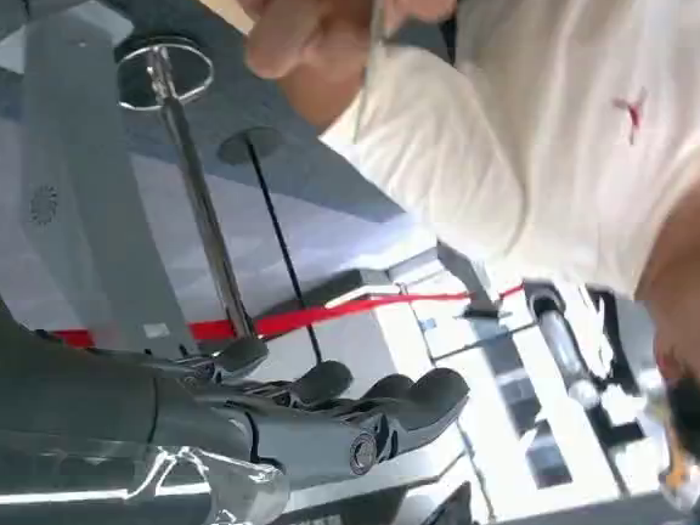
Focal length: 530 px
### Between the spot at pixel x=638, y=453 and the spot at pixel x=689, y=203, what's closest to the camera? Reply in plain English.
The spot at pixel x=689, y=203 is nearer.

### Between the spot at pixel x=491, y=446 and the spot at pixel x=292, y=144, what's closest to the camera? Reply in plain English.
The spot at pixel x=292, y=144 is nearer.

### Between the spot at pixel x=60, y=261 and the spot at pixel x=564, y=455, what's closest to the camera? Reply in plain English.
The spot at pixel x=60, y=261 is nearer.

### Estimate depth: the spot at pixel x=29, y=139. A rough figure will do. Reply in plain English.
Its depth is about 4 feet.

